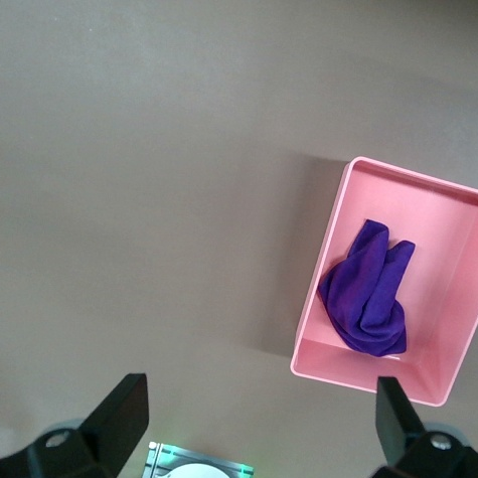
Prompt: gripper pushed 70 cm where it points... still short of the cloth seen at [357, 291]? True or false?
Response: False

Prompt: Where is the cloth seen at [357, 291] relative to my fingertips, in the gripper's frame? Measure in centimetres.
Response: Right by 11.3 cm, down by 6.1 cm, forward by 41.6 cm

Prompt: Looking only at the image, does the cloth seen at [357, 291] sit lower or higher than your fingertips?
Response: Higher

